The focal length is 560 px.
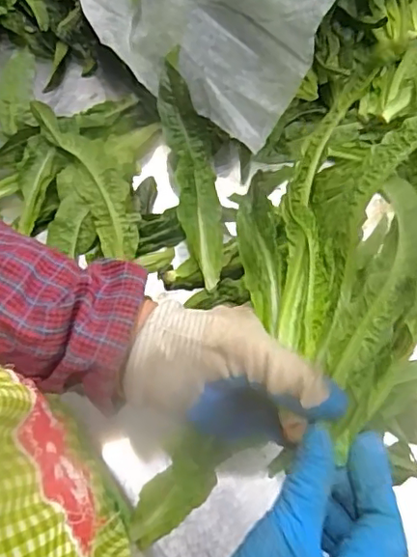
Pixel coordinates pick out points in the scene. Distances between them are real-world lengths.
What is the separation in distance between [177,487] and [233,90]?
0.364m

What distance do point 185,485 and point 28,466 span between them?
0.792 feet

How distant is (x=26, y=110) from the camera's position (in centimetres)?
62.6

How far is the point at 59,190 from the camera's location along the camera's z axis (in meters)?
0.575

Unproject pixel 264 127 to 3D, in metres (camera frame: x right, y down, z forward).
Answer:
(0.055, -0.151, 0.532)

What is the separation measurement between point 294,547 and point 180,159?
1.229 feet

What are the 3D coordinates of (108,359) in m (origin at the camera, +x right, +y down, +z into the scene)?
(-0.057, 0.043, 0.332)

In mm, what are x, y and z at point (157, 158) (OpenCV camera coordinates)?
(-67, -161, 716)

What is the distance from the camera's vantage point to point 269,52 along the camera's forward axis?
1.661 ft

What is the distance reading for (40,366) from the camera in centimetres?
34.8

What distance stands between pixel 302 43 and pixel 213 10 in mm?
115

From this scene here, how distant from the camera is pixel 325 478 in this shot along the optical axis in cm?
30.8

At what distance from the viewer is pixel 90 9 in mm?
553

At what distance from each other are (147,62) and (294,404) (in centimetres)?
39.2

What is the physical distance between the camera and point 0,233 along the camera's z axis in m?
0.367

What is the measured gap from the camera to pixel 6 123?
0.632 m

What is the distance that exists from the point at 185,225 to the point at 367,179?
0.780ft

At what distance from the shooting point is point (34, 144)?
22.70 inches
